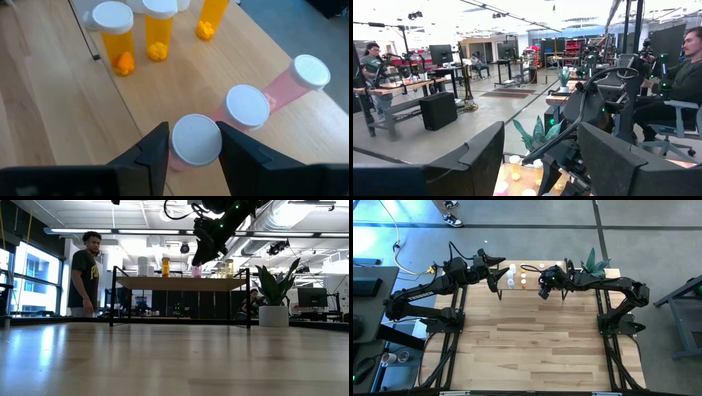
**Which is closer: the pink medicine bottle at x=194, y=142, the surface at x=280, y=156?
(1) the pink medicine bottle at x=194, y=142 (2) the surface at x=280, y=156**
2

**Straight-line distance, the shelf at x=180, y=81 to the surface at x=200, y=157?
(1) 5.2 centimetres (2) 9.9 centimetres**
2

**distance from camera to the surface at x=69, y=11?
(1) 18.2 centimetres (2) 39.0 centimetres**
2

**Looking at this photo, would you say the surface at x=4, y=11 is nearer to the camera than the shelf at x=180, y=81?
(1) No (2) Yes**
1

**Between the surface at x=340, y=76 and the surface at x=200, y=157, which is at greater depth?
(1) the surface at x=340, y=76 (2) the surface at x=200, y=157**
1

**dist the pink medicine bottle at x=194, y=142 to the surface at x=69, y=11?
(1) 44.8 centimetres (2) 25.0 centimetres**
1

